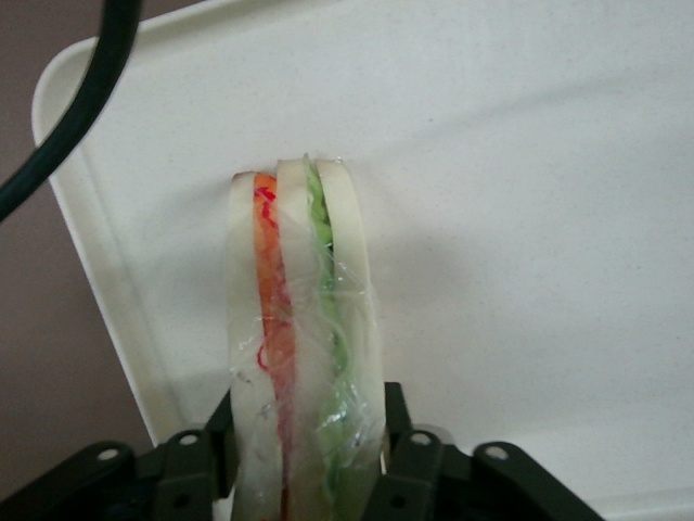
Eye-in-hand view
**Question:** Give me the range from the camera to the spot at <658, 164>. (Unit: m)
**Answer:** 0.164 m

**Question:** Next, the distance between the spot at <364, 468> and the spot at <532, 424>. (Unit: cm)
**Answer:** 10.8 cm

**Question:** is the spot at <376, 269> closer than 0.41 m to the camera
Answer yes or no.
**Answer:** Yes

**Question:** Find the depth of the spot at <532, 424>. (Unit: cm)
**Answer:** 19.3 cm

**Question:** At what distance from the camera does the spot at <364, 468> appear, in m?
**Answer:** 0.122 m

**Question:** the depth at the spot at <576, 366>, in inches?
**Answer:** 7.3 in

